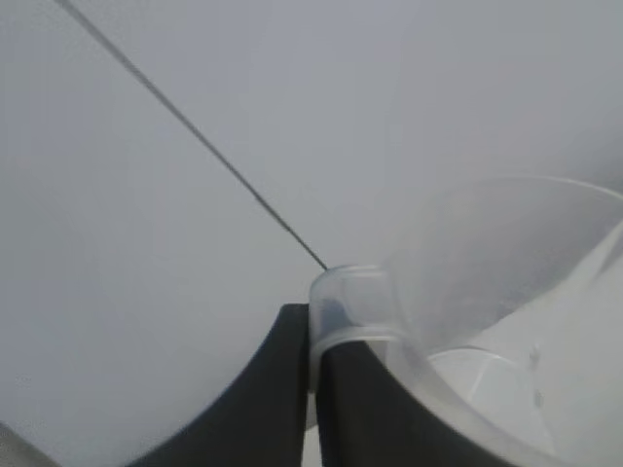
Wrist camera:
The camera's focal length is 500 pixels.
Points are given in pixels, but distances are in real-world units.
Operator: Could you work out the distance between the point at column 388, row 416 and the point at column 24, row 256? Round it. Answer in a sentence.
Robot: Taking depth into account, the point at column 388, row 416 and the point at column 24, row 256 are 0.48 metres apart.
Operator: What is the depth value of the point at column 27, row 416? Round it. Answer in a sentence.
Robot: From the lens, the point at column 27, row 416 is about 0.56 metres away.
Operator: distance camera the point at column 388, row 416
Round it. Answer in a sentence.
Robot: The depth of the point at column 388, row 416 is 0.07 metres.
